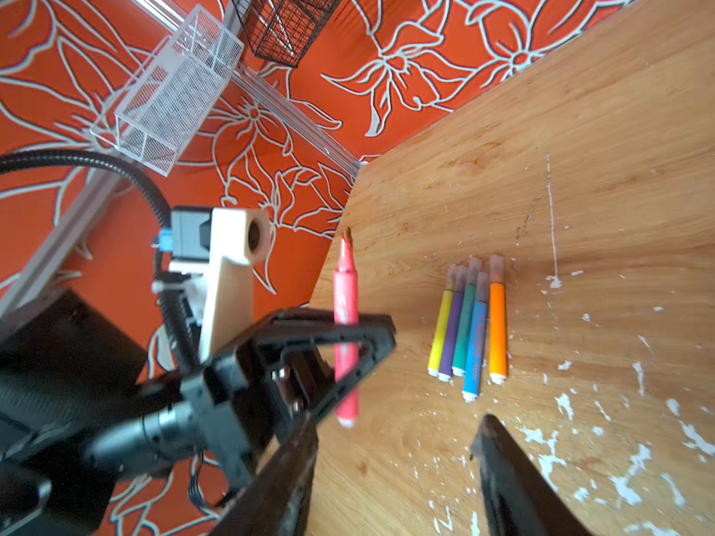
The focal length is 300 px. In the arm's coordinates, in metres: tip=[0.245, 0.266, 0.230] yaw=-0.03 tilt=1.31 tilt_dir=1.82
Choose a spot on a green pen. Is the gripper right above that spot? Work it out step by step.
Green pen: at (463, 341)
Spot straight below the gripper: (623, 487)
Gap right in the image ≈ -0.097 m
Gap up in the image ≈ 0.133 m
Image right, in the arm's axes = (cos(yaw), sin(yaw)) = (cos(-0.03), sin(-0.03)) = (1.000, -0.030)
Image up, in the arm's axes = (-sin(yaw), cos(yaw)) = (0.030, 1.000)
Move = gap right * image right + gap up * image up = -0.097 * (1.000, -0.030) + 0.133 * (0.030, 1.000) = (-0.093, 0.136) m
New position = tip + move = (0.245, 0.266) + (-0.093, 0.136) = (0.152, 0.402) m
Distance to move = sqrt((-0.093)^2 + 0.136^2) = 0.165 m
Lined up (within 0.02 m)? 0.165 >= 0.02, so no
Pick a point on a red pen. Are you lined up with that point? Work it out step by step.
Red pen: at (343, 274)
Spot straight below the gripper: (623, 487)
Gap right in the image ≈ -0.048 m
Gap up in the image ≈ 0.090 m
Image right, in the arm's axes = (cos(yaw), sin(yaw)) = (cos(-0.03), sin(-0.03)) = (1.000, -0.030)
Image up, in the arm's axes = (-sin(yaw), cos(yaw)) = (0.030, 1.000)
Move = gap right * image right + gap up * image up = -0.048 * (1.000, -0.030) + 0.090 * (0.030, 1.000) = (-0.045, 0.091) m
New position = tip + move = (0.245, 0.266) + (-0.045, 0.091) = (0.200, 0.357) m
Distance to move = sqrt((-0.045)^2 + 0.091^2) = 0.102 m
Lined up (within 0.02 m)? 0.102 >= 0.02, so no
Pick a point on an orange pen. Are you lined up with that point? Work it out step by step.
Orange pen: at (495, 265)
Spot straight below the gripper: (623, 487)
Gap right in the image ≈ -0.038 m
Gap up in the image ≈ 0.204 m
Image right, in the arm's axes = (cos(yaw), sin(yaw)) = (cos(-0.03), sin(-0.03)) = (1.000, -0.030)
Image up, in the arm's axes = (-sin(yaw), cos(yaw)) = (0.030, 1.000)
Move = gap right * image right + gap up * image up = -0.038 * (1.000, -0.030) + 0.204 * (0.030, 1.000) = (-0.032, 0.205) m
New position = tip + move = (0.245, 0.266) + (-0.032, 0.205) = (0.213, 0.471) m
Distance to move = sqrt((-0.032)^2 + 0.205^2) = 0.207 m
Lined up (within 0.02 m)? 0.207 >= 0.02, so no
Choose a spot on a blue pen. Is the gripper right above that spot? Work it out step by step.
Blue pen: at (481, 306)
Spot straight below the gripper: (623, 487)
Gap right in the image ≈ -0.068 m
Gap up in the image ≈ 0.164 m
Image right, in the arm's axes = (cos(yaw), sin(yaw)) = (cos(-0.03), sin(-0.03)) = (1.000, -0.030)
Image up, in the arm's axes = (-sin(yaw), cos(yaw)) = (0.030, 1.000)
Move = gap right * image right + gap up * image up = -0.068 * (1.000, -0.030) + 0.164 * (0.030, 1.000) = (-0.063, 0.166) m
New position = tip + move = (0.245, 0.266) + (-0.063, 0.166) = (0.182, 0.432) m
Distance to move = sqrt((-0.063)^2 + 0.166^2) = 0.178 m
Lined up (within 0.02 m)? 0.178 >= 0.02, so no
